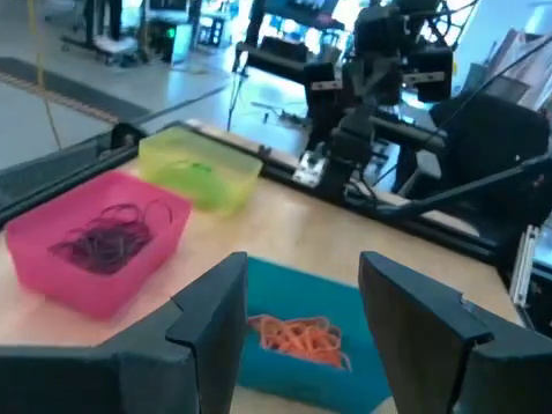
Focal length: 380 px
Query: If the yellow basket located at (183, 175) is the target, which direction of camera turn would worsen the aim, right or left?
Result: right
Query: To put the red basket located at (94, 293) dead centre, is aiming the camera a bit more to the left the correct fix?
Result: yes
